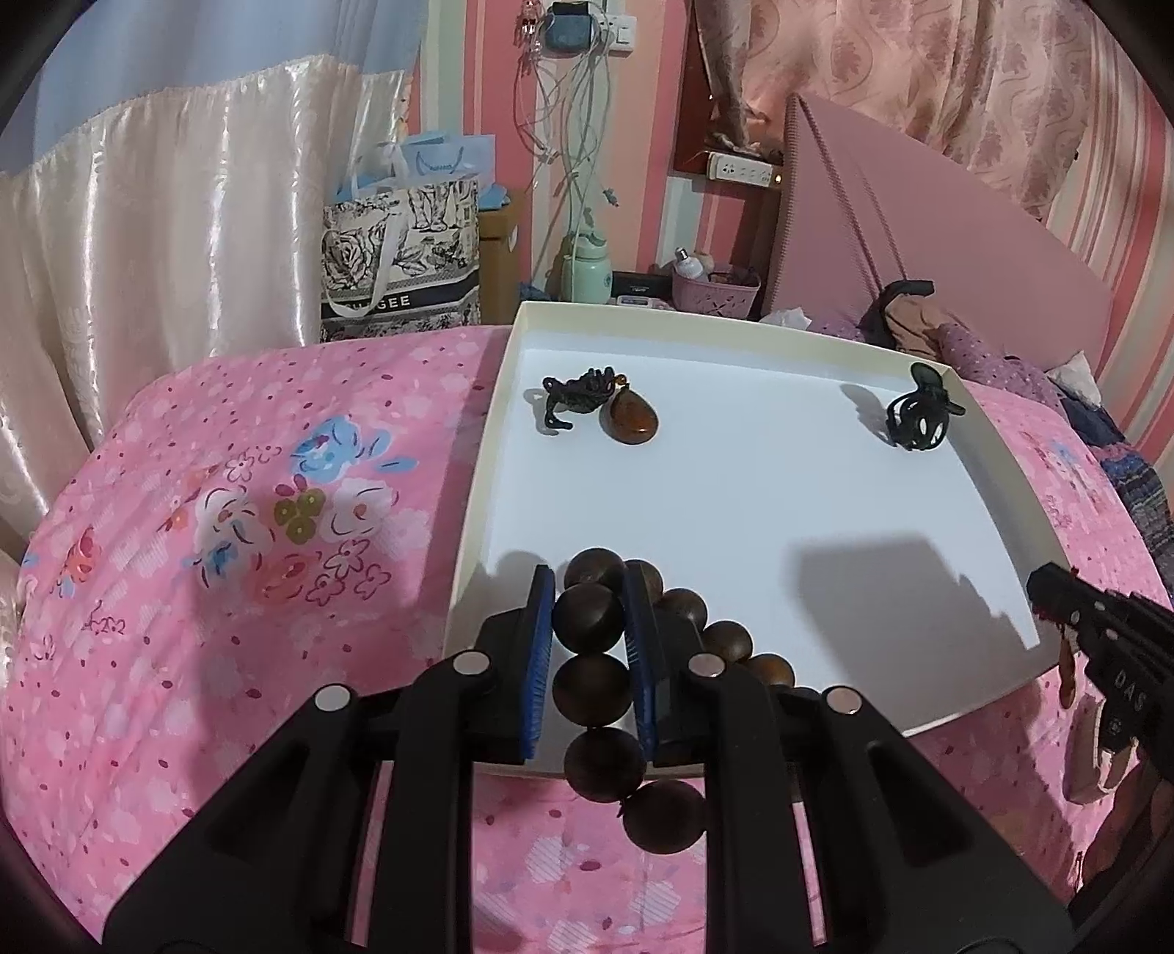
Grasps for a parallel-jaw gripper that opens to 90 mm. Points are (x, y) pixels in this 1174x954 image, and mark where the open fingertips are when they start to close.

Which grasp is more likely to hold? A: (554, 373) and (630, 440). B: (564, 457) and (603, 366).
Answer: B

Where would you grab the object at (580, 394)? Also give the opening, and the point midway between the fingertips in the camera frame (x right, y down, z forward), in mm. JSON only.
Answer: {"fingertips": [[583, 368], [597, 448]], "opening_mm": 65, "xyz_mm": [1, -34, 238]}

